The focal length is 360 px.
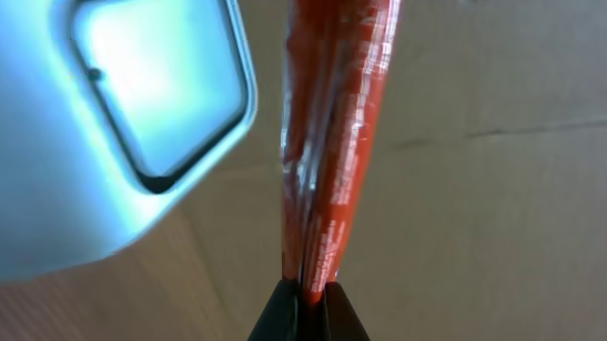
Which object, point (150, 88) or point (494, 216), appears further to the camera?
point (494, 216)

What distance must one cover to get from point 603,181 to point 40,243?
0.352 meters

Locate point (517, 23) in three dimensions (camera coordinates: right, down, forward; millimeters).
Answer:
(135, -92, 219)

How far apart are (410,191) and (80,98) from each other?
242 mm

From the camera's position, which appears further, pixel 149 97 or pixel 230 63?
pixel 230 63

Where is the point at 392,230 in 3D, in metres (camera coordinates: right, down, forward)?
(0.076, 0.051, 0.307)

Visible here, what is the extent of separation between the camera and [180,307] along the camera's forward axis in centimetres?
24.8

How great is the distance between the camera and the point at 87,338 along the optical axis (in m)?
0.167

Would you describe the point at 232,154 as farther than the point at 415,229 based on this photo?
No

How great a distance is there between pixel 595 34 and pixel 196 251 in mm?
311

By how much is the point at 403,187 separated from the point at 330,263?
214mm

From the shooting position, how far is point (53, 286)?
0.501 ft

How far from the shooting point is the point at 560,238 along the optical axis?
0.301 metres

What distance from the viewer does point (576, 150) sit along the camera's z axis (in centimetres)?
25.9

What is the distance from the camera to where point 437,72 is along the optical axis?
0.239 metres

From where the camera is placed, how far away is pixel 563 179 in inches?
10.73

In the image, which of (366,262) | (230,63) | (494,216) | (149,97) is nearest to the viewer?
(149,97)

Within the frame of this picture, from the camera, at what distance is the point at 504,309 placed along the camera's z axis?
34.6cm

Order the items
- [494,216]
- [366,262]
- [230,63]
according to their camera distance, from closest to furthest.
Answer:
[230,63] < [494,216] < [366,262]

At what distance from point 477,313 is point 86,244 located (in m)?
0.360

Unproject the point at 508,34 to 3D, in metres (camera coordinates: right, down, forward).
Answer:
(0.131, -0.087, 0.223)

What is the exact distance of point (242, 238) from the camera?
1.052 feet

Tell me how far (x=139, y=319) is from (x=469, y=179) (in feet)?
0.810
